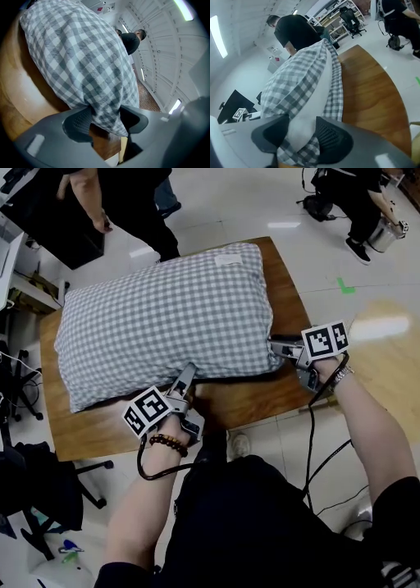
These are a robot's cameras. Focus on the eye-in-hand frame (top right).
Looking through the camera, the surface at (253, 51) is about 1.70 m away.
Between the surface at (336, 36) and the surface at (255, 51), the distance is 3.86 m.
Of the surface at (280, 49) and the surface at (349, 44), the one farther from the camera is the surface at (280, 49).
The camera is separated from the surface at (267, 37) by 2.20 m.
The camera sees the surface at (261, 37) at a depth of 1.97 m.
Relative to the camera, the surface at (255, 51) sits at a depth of 1.75 m.
